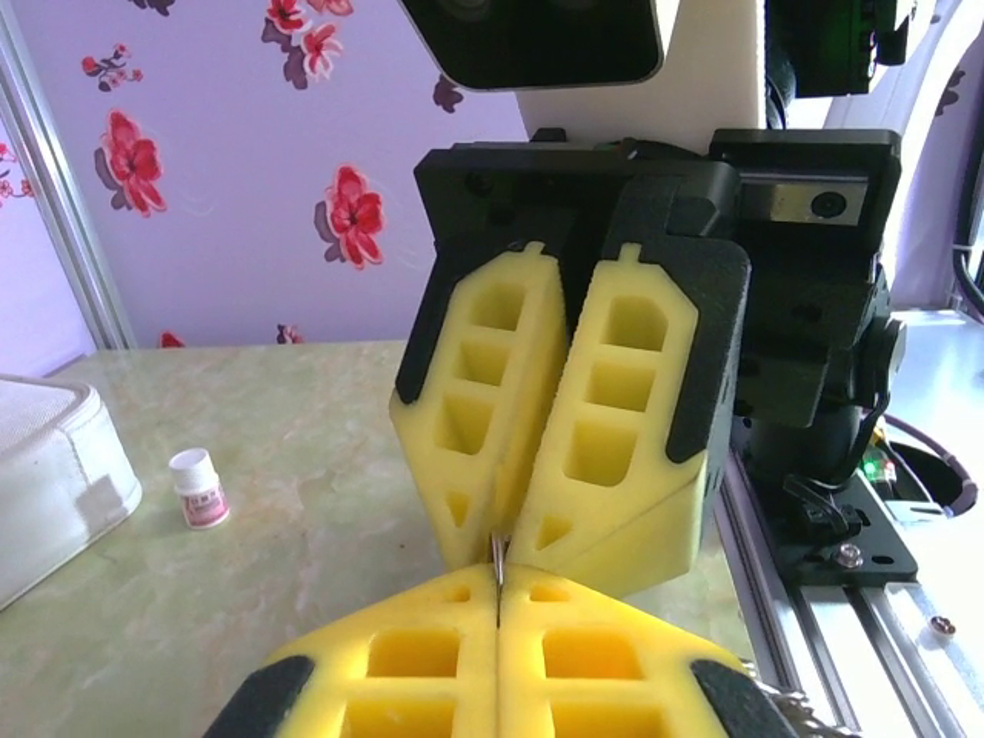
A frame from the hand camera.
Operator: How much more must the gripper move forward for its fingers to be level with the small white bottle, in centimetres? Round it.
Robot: 24
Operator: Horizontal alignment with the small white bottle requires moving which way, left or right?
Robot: left
